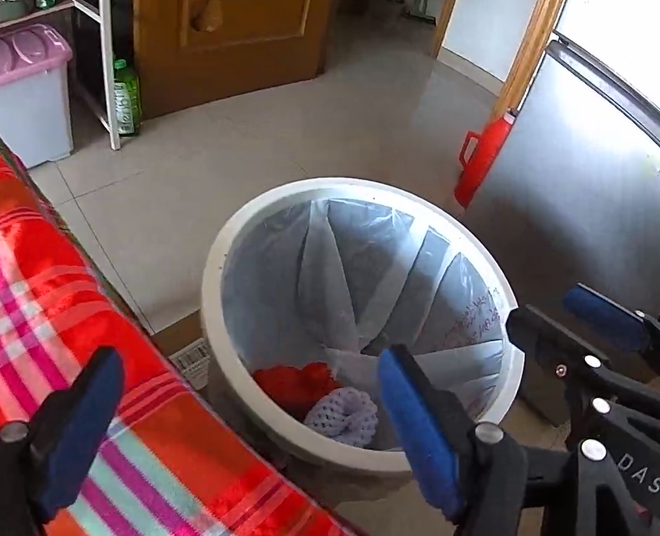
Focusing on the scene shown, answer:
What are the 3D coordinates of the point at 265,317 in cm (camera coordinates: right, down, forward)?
(-6.0, 4.7, 37.5)

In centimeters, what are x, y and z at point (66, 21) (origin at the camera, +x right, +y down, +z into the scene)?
(-76.6, -76.1, 85.4)

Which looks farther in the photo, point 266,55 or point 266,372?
point 266,55

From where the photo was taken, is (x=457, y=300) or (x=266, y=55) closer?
(x=457, y=300)

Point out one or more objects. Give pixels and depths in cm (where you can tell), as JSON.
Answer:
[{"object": "red container", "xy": [482, 158]}, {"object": "grey fridge", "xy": [613, 186]}, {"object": "white bin", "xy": [358, 190], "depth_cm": 35.0}, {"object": "red foam net", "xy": [293, 379]}, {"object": "white foam net", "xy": [343, 414]}]

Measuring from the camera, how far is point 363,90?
5.219ft

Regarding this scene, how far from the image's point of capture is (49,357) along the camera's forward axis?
14.0 centimetres

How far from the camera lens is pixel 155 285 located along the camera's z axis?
76.5 cm

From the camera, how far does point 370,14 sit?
2.565 metres

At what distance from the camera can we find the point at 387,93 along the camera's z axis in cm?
163.7

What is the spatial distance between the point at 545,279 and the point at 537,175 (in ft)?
0.605

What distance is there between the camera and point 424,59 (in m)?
2.167

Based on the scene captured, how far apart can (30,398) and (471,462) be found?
0.530ft

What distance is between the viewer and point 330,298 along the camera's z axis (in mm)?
423

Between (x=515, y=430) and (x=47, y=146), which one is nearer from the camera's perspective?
(x=515, y=430)

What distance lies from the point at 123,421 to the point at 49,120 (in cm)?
97.7

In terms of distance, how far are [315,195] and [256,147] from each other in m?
0.876

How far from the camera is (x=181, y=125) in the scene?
1.114 metres
